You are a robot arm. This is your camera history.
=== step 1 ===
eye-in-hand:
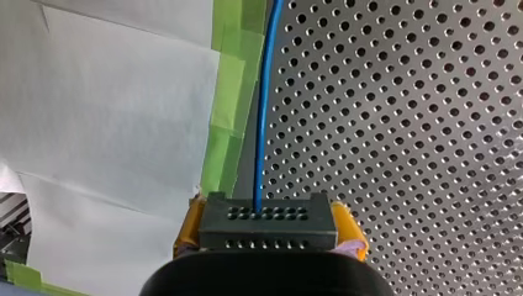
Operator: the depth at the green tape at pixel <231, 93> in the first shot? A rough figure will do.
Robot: 15 inches
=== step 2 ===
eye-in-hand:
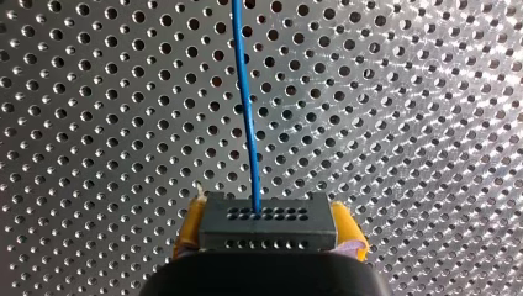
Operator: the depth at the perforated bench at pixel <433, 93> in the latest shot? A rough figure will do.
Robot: 12 inches
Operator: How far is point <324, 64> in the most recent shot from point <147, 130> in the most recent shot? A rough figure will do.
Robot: 6 inches
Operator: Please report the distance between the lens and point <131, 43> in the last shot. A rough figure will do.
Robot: 11 inches
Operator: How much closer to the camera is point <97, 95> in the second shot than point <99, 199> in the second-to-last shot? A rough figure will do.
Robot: 9 inches
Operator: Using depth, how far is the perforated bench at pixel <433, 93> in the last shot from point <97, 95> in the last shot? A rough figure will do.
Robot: 11 inches
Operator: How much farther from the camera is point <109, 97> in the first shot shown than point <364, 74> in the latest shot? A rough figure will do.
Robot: 5 inches
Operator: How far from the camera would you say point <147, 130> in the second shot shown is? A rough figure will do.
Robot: 12 inches
